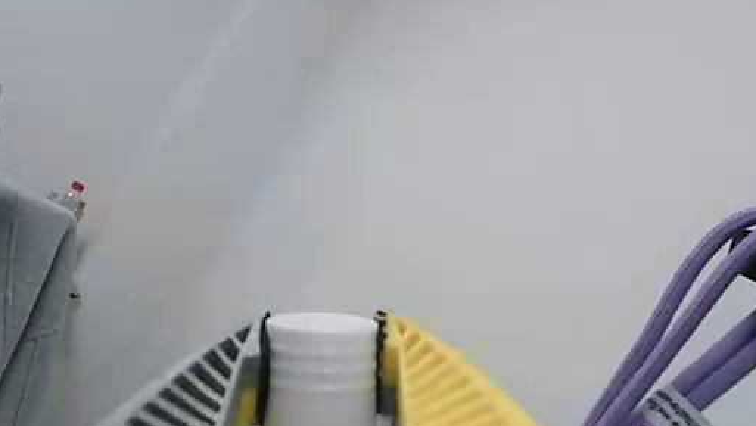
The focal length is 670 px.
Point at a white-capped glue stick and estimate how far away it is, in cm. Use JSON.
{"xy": [320, 425], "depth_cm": 13.5}
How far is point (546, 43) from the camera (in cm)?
122.0
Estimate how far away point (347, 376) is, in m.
0.138
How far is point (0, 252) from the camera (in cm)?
60.8
